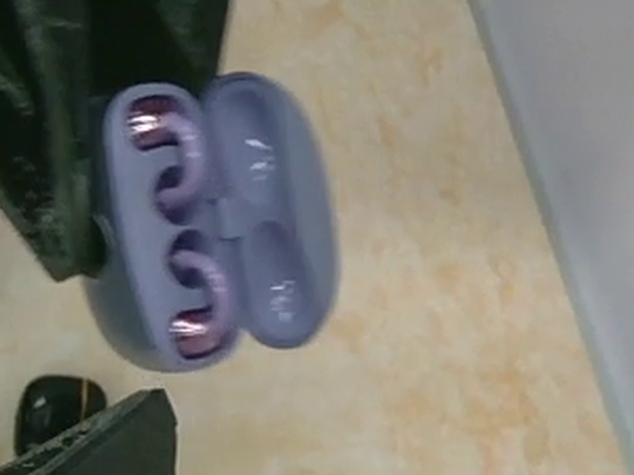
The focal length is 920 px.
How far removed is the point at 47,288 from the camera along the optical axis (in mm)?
534

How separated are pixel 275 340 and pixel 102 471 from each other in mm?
94

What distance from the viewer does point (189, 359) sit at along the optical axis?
204 millimetres

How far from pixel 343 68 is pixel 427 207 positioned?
0.423 feet

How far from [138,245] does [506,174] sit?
23.40 inches

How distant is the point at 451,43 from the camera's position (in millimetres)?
801

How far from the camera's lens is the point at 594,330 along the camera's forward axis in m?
0.715

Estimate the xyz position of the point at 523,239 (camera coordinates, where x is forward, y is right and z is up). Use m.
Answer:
(0.727, 0.168, -0.002)

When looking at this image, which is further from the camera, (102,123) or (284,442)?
(284,442)

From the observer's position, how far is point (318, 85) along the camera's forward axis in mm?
701

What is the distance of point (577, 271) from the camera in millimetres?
737

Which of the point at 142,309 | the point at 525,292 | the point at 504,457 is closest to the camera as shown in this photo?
the point at 142,309

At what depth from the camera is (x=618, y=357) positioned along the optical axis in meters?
0.703

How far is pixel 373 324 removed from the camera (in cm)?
62.1

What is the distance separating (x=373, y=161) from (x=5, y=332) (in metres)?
0.295

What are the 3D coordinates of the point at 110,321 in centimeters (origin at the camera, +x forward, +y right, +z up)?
(20.6, -4.4, -1.9)

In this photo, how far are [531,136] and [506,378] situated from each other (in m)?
0.244

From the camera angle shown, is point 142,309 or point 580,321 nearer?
point 142,309

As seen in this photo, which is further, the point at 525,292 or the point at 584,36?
the point at 584,36

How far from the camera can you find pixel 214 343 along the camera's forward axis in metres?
0.203

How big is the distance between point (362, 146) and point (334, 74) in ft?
0.209

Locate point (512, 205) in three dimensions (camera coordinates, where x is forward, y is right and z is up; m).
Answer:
(0.739, 0.162, 0.026)

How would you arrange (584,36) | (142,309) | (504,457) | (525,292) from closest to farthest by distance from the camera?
(142,309)
(504,457)
(525,292)
(584,36)
